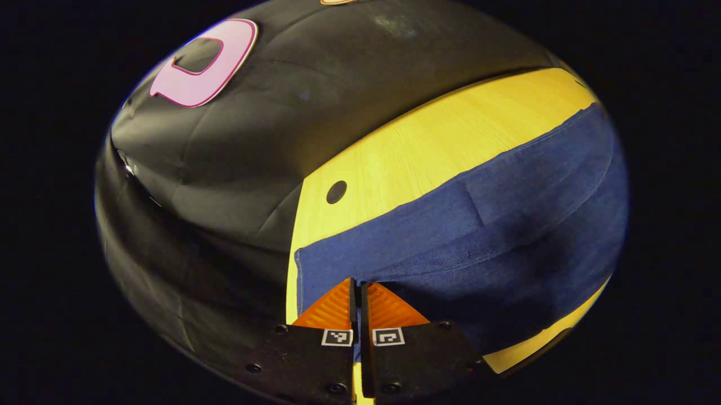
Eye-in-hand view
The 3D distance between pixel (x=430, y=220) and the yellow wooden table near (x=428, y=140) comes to 7 in.
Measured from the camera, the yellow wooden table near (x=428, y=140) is 11 in away.
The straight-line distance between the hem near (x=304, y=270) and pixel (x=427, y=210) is 10 in.
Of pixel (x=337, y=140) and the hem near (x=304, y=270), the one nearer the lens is the hem near (x=304, y=270).
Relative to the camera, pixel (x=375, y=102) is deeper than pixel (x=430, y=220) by 6 in.
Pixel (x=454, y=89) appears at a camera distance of 12 in.
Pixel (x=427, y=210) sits 8 in from the camera.
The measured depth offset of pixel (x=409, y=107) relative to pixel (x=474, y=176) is 7 in.
